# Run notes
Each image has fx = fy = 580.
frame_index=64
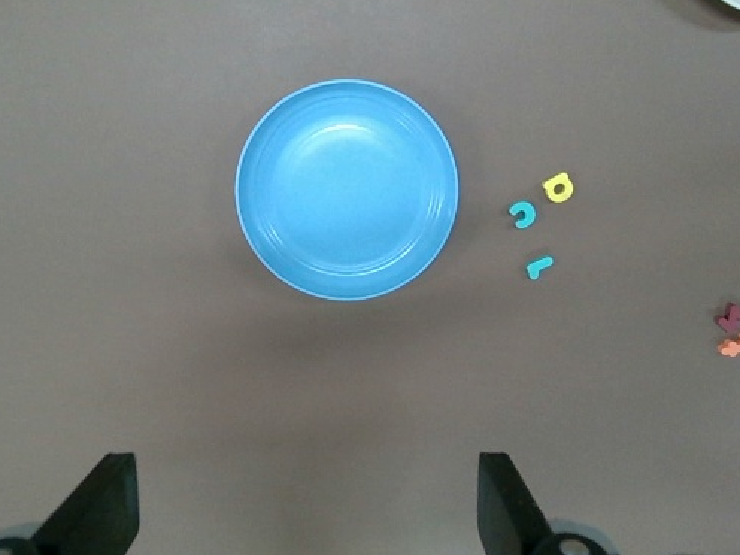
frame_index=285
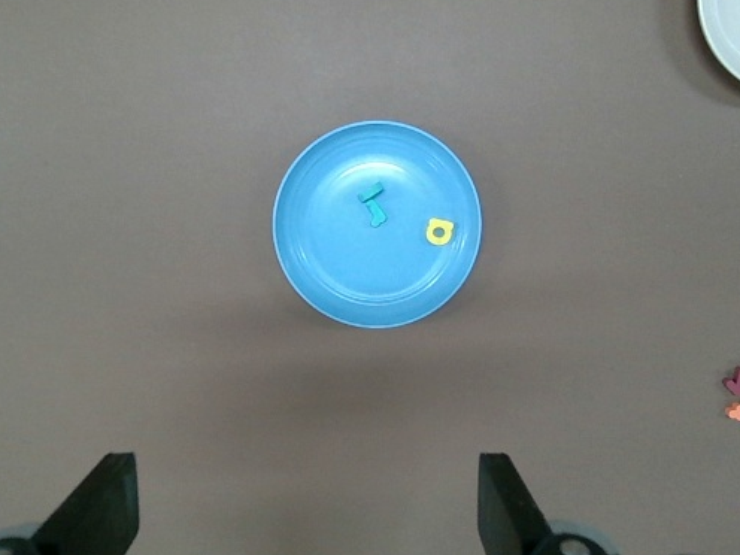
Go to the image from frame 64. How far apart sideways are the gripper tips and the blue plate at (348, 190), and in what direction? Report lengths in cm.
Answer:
right: 1.1
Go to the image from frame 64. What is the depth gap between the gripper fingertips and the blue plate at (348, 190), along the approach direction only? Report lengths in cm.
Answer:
37.7
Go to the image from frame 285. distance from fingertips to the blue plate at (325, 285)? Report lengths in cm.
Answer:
40.9
